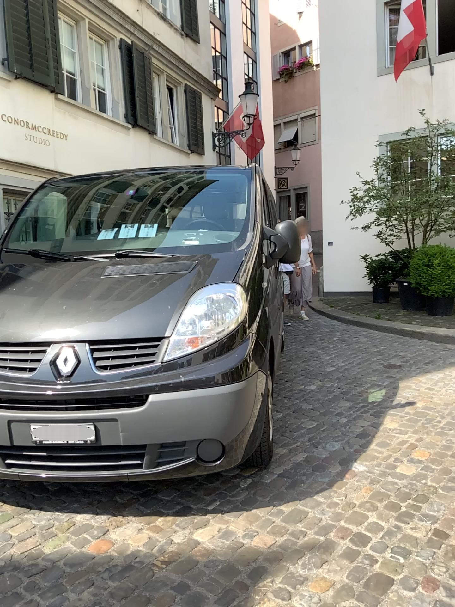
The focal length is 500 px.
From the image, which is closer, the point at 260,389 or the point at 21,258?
the point at 260,389

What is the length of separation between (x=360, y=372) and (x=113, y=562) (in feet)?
10.6

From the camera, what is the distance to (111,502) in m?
2.63

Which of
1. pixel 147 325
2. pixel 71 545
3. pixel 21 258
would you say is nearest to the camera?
pixel 71 545

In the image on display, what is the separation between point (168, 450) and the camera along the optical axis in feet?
7.79

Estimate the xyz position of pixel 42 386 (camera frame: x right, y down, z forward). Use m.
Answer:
(-0.88, 0.40, 2.40)

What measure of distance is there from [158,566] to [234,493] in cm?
67

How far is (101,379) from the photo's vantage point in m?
2.35

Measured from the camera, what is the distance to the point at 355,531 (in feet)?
7.48

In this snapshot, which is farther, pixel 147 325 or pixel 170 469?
pixel 147 325

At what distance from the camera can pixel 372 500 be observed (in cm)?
254

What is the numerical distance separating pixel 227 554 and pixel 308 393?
2.24 metres

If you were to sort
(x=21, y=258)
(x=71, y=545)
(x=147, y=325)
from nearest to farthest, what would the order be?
(x=71, y=545) < (x=147, y=325) < (x=21, y=258)

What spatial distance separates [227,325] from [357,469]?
115 cm

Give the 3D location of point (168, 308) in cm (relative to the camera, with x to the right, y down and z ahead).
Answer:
(-33, 4, 273)

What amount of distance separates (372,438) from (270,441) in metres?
0.76

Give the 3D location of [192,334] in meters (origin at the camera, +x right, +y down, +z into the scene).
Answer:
(-0.18, 0.16, 2.53)

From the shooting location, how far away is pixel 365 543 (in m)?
2.19

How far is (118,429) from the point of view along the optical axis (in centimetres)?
231

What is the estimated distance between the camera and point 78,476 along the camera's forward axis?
8.08 feet

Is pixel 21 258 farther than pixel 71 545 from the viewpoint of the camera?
Yes

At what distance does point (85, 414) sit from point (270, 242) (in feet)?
5.09

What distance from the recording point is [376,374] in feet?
15.5
